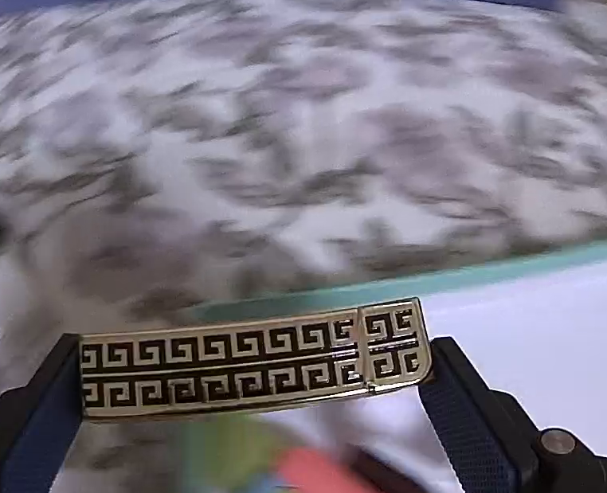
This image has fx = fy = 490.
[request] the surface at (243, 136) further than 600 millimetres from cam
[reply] Nope.
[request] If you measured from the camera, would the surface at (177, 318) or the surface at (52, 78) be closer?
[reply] The surface at (177, 318).
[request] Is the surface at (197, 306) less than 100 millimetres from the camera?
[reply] Nope.
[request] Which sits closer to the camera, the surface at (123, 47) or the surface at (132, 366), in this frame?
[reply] The surface at (132, 366).
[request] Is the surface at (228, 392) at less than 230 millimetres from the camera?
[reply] Yep.
